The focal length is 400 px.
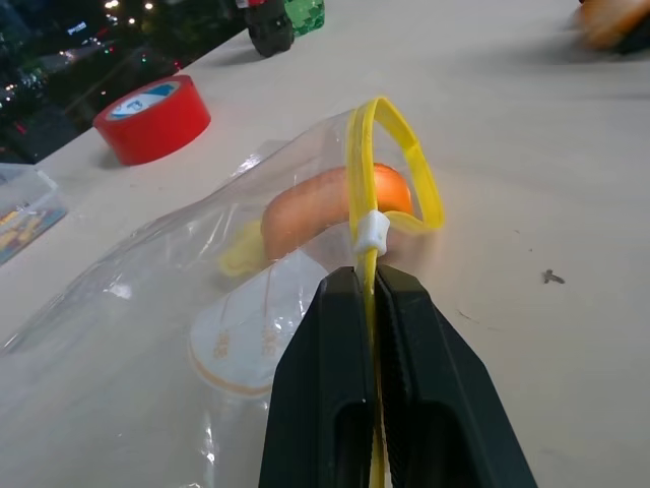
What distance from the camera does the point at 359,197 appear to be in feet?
0.340

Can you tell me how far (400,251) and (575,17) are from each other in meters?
0.270

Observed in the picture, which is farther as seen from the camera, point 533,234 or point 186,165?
point 186,165

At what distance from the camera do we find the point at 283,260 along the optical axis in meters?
0.186

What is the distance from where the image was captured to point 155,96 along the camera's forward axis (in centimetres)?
40.9

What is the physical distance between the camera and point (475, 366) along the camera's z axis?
0.065 metres

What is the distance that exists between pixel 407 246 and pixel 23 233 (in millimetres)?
325

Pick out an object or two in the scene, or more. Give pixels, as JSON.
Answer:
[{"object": "clear plastic bag", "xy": [152, 305]}]

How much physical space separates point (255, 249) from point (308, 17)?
43.9cm

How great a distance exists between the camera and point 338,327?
0.226ft

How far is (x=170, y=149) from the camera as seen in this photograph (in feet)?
1.268

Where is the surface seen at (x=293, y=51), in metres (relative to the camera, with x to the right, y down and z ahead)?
(-0.042, -0.249, 0.503)

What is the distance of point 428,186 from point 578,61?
16.4cm

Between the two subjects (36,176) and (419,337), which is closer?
(419,337)

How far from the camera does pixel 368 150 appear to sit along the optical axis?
0.378ft

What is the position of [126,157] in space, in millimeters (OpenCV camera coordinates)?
(-197, -90, 392)

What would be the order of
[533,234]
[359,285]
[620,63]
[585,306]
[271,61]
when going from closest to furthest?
[359,285] < [585,306] < [533,234] < [620,63] < [271,61]

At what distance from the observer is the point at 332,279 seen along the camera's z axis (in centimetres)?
8.3
